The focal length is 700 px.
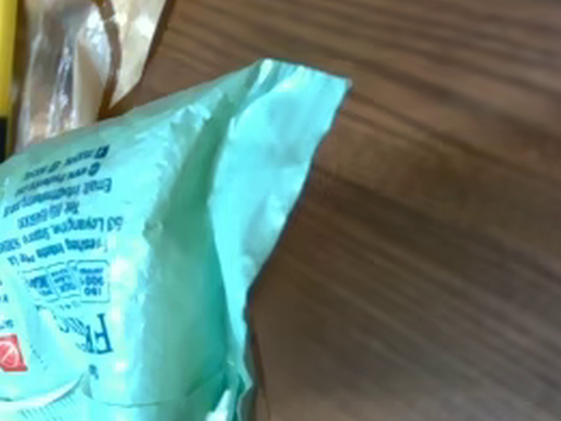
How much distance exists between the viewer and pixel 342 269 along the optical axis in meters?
0.22

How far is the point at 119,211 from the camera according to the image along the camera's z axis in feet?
0.24

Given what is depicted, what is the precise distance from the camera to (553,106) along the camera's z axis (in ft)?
0.60

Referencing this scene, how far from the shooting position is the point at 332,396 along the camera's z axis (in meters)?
0.23

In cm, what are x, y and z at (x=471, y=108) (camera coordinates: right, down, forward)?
(4.9, -2.7, 19.5)

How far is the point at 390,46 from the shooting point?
0.21m

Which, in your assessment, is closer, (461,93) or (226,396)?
(226,396)

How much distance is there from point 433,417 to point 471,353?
0.02m

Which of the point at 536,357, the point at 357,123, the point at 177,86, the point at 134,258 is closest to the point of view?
the point at 134,258

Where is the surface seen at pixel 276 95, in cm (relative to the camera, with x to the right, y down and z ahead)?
(-0.1, -1.3, 8.2)

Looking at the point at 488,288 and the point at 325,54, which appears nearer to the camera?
the point at 488,288

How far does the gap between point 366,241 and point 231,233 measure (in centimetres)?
14.1

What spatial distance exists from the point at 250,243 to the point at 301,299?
15.6cm

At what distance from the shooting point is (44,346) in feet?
0.30

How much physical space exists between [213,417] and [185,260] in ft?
0.06

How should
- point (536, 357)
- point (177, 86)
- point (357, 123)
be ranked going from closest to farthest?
point (536, 357) → point (357, 123) → point (177, 86)

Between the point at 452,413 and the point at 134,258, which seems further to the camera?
the point at 452,413

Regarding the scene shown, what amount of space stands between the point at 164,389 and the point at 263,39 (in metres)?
0.18

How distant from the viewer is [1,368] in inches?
3.85

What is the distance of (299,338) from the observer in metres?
0.24

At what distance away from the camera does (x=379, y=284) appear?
21.6 cm

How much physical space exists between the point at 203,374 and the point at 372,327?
0.15 metres

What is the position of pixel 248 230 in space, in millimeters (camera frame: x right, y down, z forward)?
(-4, 2, 81)
